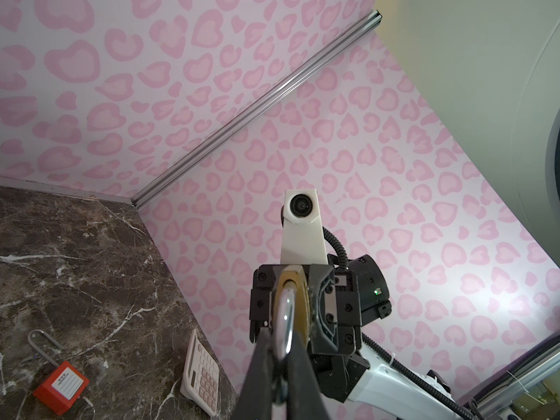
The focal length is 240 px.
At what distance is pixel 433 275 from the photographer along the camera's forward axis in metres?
0.711

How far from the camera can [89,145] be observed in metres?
0.500

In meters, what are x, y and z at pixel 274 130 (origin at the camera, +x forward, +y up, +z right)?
(0.772, 0.245, -0.020)

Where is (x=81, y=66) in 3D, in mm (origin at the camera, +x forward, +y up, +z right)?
(373, 216, -319)

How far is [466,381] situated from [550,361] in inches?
8.13

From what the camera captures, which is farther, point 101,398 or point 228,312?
point 228,312

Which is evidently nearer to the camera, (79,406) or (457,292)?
(79,406)

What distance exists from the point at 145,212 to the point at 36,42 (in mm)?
544

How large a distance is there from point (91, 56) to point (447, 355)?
105.6 cm

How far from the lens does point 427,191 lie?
73.0 centimetres

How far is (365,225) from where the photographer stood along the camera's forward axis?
0.737 meters

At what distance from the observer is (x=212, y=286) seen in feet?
2.503

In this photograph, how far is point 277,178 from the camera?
76.6cm

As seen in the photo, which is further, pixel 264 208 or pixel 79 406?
pixel 264 208

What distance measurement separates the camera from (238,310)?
0.750 meters

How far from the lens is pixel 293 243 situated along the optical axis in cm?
23.6

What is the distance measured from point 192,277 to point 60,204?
39.5 centimetres

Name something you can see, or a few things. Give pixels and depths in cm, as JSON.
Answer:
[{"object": "silver shackle", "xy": [286, 316], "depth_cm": 10.0}]
